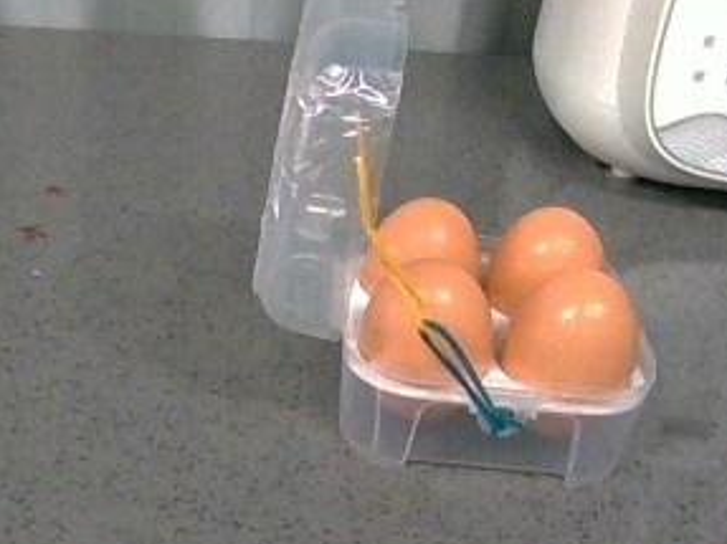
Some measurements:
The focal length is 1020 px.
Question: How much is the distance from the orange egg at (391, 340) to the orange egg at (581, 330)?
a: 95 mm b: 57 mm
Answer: b: 57 mm

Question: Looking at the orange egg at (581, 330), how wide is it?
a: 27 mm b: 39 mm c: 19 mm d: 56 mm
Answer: b: 39 mm

